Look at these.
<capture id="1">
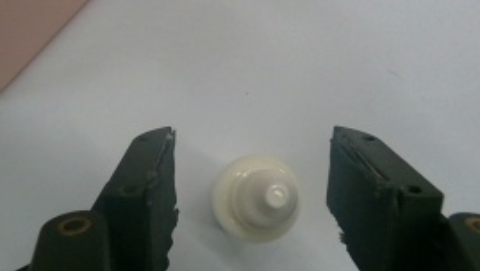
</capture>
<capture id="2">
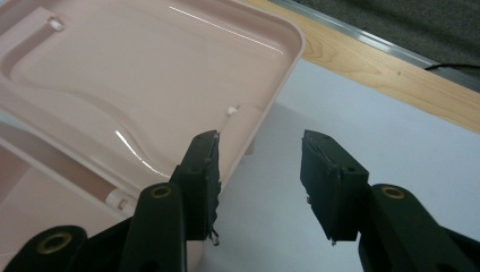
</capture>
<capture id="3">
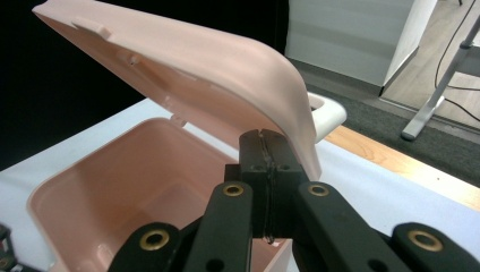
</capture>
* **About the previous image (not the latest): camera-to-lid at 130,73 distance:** 18.8 cm
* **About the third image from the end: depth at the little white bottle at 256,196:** 18.2 cm
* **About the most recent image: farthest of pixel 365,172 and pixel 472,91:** pixel 472,91
